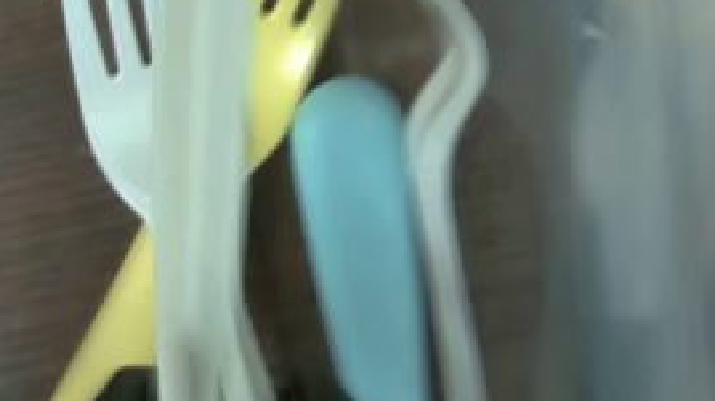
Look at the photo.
[INFO] depth separation pixel [362, 208] to pixel [580, 264]: 0.025 m
[INFO] camera range to pixel [652, 173]: 0.189 m
[INFO] pixel [360, 335] z-depth: 0.170 m
